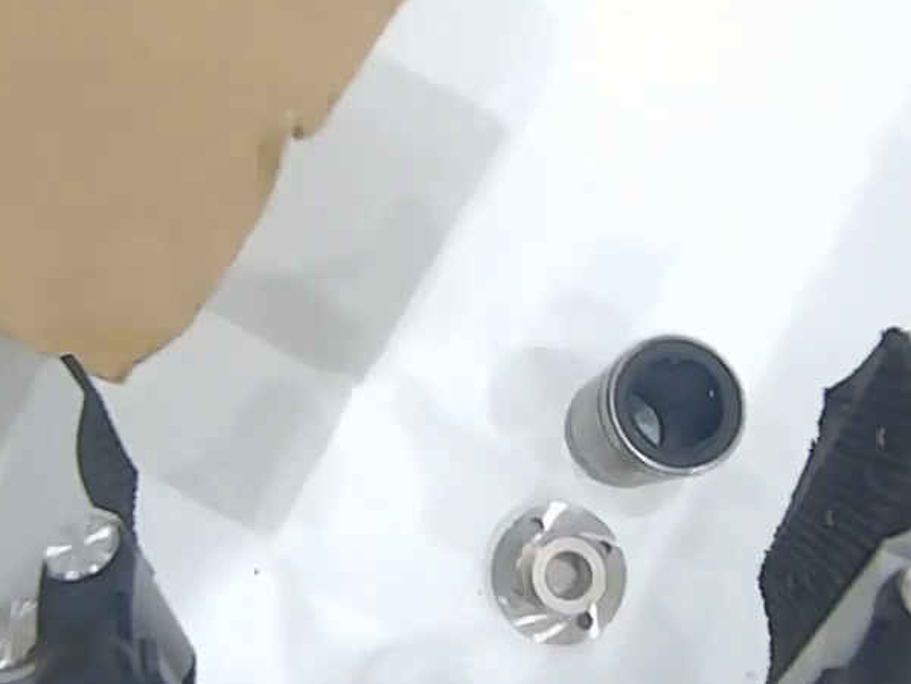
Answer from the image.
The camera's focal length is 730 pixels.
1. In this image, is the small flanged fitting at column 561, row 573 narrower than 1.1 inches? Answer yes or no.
no
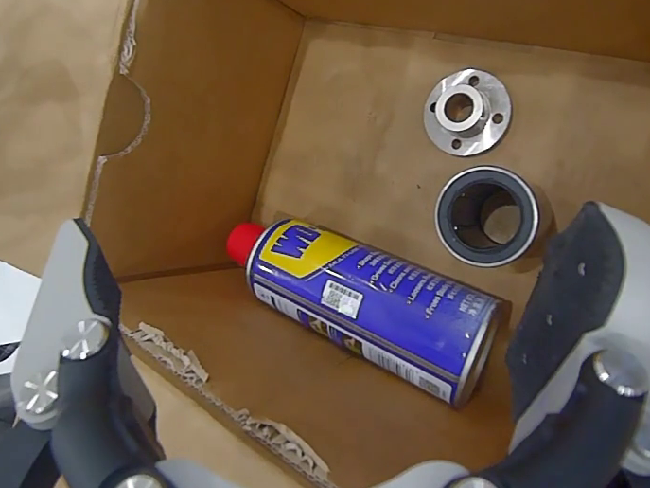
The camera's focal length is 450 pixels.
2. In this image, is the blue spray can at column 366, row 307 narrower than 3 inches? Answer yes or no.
yes
